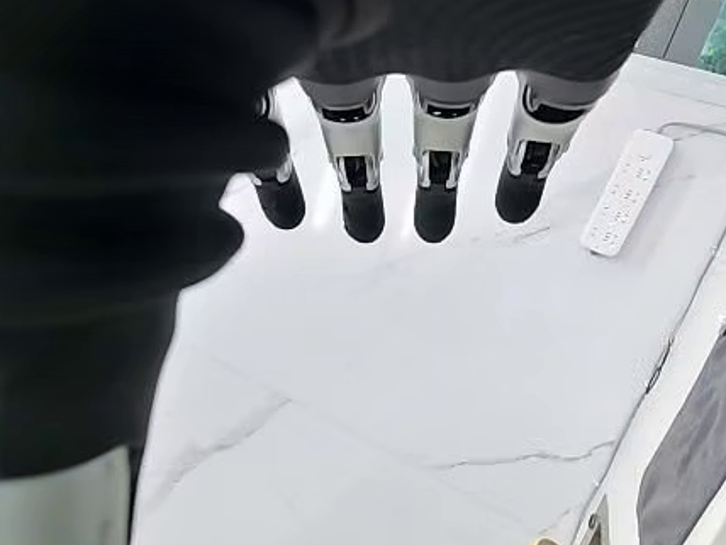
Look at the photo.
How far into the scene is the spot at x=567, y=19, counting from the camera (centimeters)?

8

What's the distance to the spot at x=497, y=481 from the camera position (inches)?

41

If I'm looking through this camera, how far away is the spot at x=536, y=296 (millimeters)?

994

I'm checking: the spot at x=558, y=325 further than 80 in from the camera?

no

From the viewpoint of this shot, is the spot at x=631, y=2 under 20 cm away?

yes

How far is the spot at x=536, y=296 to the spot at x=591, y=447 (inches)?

12

